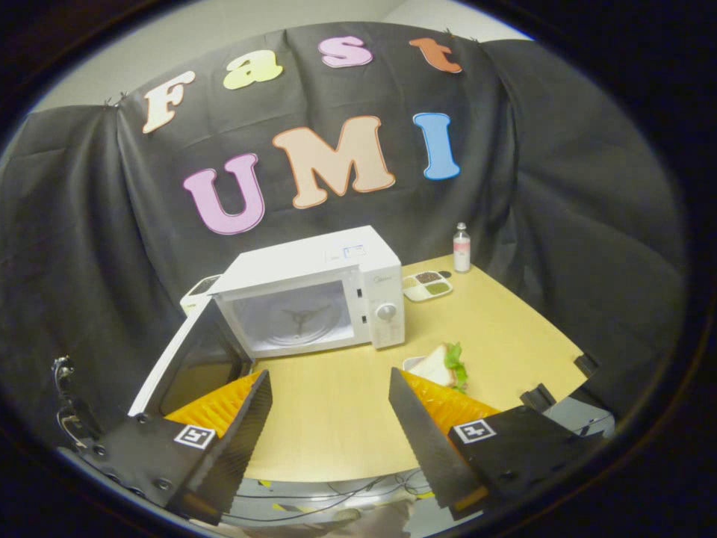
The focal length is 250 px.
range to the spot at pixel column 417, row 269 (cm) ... 91
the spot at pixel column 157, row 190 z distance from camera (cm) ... 63
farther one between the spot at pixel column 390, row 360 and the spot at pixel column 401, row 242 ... spot at pixel column 401, row 242
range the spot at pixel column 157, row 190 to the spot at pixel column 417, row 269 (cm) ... 109
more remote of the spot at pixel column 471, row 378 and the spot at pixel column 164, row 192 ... spot at pixel column 164, row 192
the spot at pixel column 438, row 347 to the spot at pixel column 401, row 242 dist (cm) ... 57
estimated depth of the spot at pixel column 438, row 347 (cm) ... 41
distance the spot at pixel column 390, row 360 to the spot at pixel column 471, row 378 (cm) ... 20
